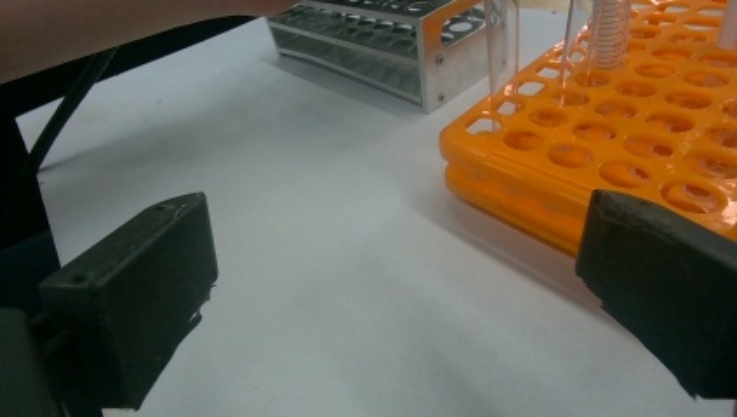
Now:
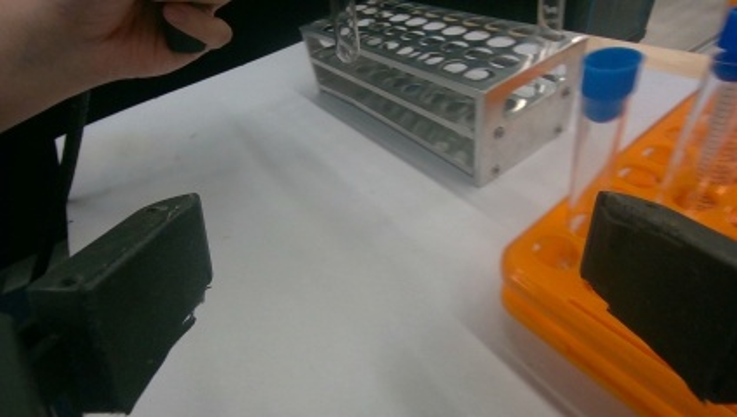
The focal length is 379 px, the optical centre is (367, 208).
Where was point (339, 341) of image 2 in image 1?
[309, 237]
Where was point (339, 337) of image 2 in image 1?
[309, 235]
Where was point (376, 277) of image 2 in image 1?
[339, 188]
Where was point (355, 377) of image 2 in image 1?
[324, 260]
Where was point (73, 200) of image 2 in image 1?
[44, 168]
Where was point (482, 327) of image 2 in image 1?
[432, 211]
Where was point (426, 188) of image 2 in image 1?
[381, 119]
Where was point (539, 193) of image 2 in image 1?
hidden
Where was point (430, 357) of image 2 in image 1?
[388, 237]
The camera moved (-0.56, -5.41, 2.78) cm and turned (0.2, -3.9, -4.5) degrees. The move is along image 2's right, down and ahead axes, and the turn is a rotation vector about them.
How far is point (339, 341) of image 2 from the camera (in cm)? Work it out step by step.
In image 1: (309, 237)
Lens distortion: small
Corrected for the turn = (309, 237) rotated by (-0.2, 3.9, 4.5) degrees = (333, 234)
Disparity in y = 234 − 341 = -107 px
Pixels from centre = 234 − 208 = 26 px
Depth = (focal length × move down − pixels from centre × move ahead) ÷ disparity = (379 × (-5.41) − 26 × 2.78) ÷ (-107) = (-2050.39 − 72.28) ÷ (-107) = -2122.67 ÷ (-107) = 19.8 cm
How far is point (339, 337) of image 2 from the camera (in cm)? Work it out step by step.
In image 1: (309, 235)
Lens distortion: small
Corrected for the turn = (309, 235) rotated by (-0.2, 3.9, 4.5) degrees = (333, 233)
Disparity in y = 233 − 337 = -104 px
Pixels from centre = 233 − 208 = 25 px
Depth = (focal length × move down − pixels from centre × move ahead) ÷ disparity = (379 × (-5.41) − 25 × 2.78) ÷ (-104) = (-2050.39 − 69.5) ÷ (-104) = -2119.89 ÷ (-104) = 20.4 cm
